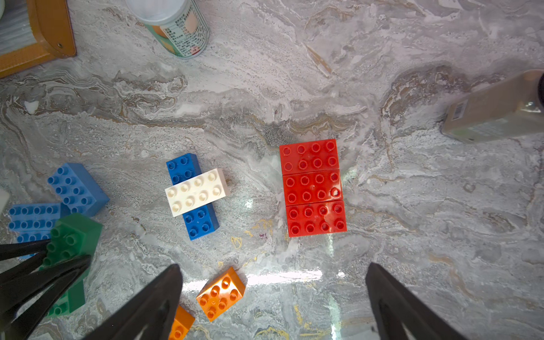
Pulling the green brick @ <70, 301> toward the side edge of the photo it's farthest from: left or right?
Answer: right
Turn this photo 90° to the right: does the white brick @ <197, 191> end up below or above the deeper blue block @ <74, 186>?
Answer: below
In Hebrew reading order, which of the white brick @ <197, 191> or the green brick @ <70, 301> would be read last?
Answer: the green brick
